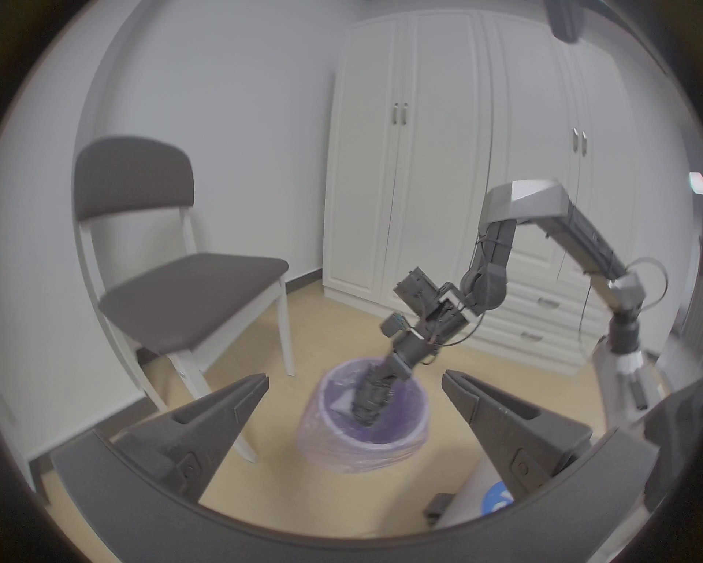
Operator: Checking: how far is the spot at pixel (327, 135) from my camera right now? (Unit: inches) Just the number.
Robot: 43.4
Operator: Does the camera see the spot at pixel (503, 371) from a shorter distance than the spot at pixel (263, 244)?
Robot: Yes.
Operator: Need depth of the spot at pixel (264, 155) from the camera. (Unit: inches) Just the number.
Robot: 31.5
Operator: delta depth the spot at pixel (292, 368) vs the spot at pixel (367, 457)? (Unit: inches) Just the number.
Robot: 15.3
